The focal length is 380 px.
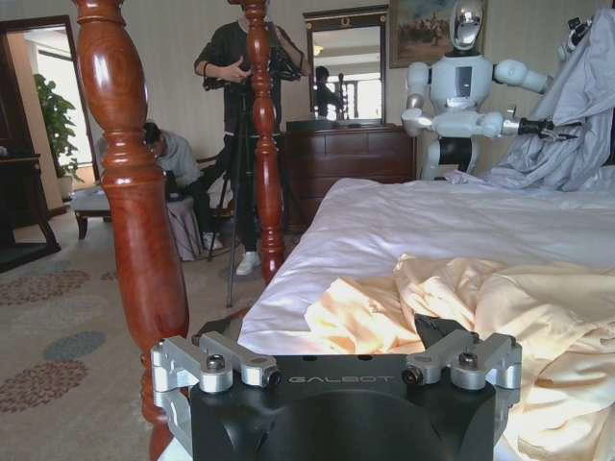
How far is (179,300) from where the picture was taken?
0.60 meters

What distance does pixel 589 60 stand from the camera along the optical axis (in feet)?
4.21

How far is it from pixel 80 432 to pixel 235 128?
165.8 cm

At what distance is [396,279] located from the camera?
0.60 meters

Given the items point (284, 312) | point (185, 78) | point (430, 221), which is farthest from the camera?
point (185, 78)

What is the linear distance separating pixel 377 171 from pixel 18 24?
390.8 centimetres

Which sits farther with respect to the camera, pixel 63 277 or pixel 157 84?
pixel 157 84

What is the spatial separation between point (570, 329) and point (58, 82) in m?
6.08

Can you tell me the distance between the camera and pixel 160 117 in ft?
12.63

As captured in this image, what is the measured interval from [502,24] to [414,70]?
197.2cm

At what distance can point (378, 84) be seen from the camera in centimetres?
345.1

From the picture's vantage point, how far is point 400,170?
10.549 ft

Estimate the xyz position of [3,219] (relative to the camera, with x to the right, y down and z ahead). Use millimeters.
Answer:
(-2498, -136, 3067)

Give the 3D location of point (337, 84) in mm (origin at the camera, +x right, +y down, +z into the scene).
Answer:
(261, -1397, 3495)

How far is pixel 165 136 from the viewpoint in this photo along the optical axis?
2.93 metres

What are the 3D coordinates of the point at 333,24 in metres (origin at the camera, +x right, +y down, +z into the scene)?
(0.216, -1.877, 3.339)

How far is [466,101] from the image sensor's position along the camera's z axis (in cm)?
183.5

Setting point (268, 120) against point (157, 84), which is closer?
point (268, 120)

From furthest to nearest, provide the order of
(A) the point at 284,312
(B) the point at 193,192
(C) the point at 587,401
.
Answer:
(B) the point at 193,192, (A) the point at 284,312, (C) the point at 587,401

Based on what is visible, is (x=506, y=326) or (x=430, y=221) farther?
(x=430, y=221)

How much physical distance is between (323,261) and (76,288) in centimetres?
219.0

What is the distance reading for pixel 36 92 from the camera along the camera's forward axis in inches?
170.67

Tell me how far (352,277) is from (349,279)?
0.631 ft
